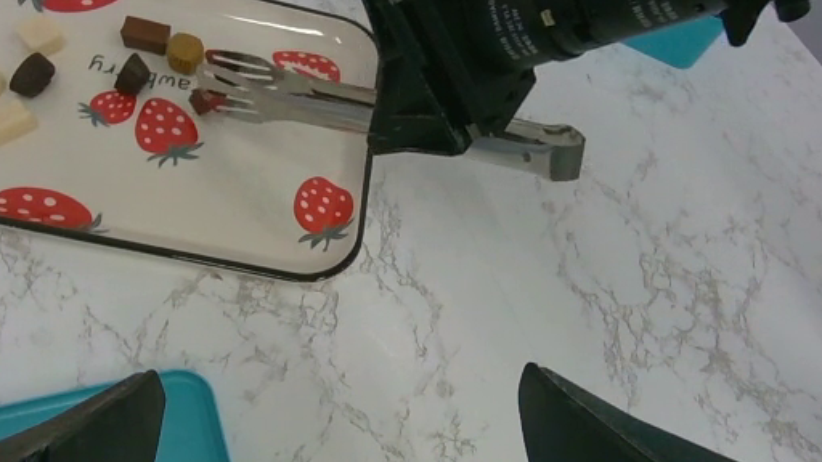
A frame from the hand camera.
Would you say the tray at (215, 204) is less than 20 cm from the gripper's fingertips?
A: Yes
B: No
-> B
